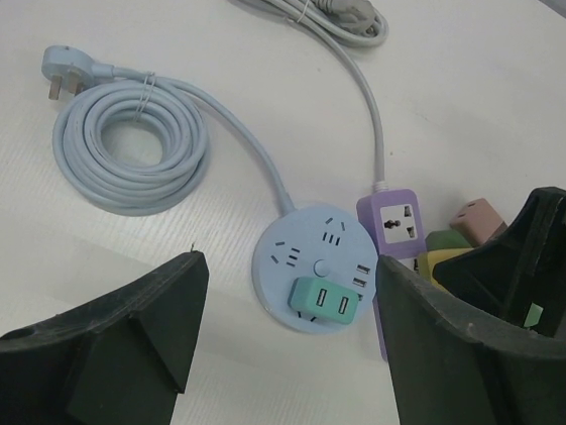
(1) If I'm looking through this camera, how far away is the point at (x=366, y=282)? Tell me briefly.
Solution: 34.4 cm, roughly.
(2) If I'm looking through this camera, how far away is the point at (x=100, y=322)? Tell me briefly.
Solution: 8.3 cm, roughly.
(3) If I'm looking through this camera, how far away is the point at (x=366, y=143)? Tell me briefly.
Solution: 39.8 cm, roughly.
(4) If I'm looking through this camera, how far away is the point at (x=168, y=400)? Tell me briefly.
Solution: 11.1 cm, roughly.
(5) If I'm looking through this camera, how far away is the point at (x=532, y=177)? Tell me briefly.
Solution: 44.4 cm, roughly.
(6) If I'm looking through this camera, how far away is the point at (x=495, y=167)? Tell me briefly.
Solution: 43.4 cm, roughly.
